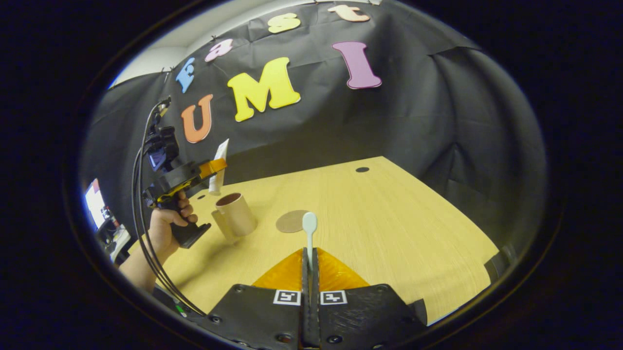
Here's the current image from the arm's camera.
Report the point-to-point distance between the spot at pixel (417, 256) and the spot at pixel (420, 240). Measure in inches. 1.5 inches
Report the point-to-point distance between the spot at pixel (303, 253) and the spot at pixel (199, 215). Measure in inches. 22.4 inches
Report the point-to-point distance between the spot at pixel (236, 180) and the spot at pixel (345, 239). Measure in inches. 28.4 inches
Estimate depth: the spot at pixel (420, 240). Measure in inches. 7.8 inches
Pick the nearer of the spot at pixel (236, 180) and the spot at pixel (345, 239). the spot at pixel (345, 239)
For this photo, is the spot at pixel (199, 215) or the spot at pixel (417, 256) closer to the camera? the spot at pixel (417, 256)
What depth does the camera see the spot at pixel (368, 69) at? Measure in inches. 18.9 inches
